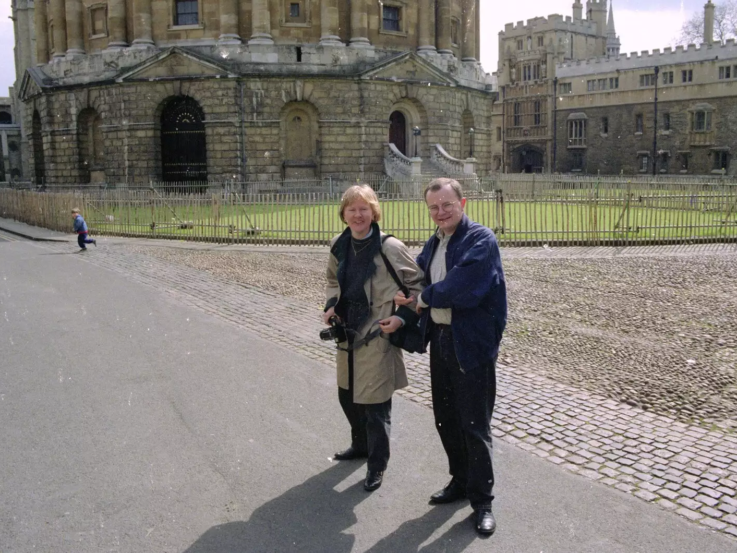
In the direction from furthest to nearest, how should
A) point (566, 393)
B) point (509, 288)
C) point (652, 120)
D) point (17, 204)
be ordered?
point (652, 120)
point (17, 204)
point (509, 288)
point (566, 393)

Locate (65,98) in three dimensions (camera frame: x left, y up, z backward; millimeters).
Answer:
(15840, 9327, -37667)

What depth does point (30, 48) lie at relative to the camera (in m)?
55.0

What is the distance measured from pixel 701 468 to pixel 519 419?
1.50m

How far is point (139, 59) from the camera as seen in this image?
35.1 m

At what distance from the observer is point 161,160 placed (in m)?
35.4

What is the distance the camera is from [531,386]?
22.8 feet

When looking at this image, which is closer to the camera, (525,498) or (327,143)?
(525,498)

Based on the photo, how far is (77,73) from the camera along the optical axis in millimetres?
37317

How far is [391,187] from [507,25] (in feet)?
143

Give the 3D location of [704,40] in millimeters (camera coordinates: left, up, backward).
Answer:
(-24913, 17435, -52855)

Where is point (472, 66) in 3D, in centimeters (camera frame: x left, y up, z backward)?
(-600, 1214, -4139)

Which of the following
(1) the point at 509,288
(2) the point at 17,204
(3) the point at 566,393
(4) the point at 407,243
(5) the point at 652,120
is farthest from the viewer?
(5) the point at 652,120

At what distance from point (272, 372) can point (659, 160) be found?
52513 millimetres

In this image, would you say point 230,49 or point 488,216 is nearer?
point 488,216

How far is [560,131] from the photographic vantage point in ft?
201

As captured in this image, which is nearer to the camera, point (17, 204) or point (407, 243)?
point (407, 243)

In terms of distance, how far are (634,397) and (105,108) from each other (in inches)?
1362

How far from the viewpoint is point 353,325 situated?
4.89m

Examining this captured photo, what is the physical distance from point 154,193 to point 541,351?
19277 millimetres

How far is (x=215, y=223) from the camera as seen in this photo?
768 inches

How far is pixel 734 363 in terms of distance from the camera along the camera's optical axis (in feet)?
24.5

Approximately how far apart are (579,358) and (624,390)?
3.62 ft
